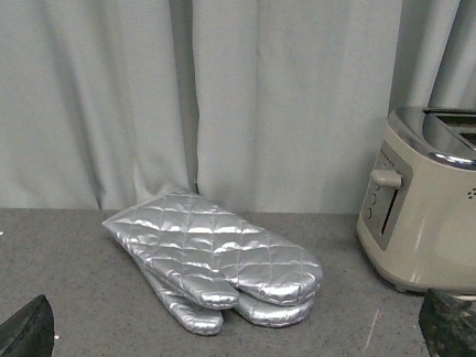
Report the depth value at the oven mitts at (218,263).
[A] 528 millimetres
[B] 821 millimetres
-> A
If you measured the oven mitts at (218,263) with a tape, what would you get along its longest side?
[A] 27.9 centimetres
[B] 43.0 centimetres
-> A
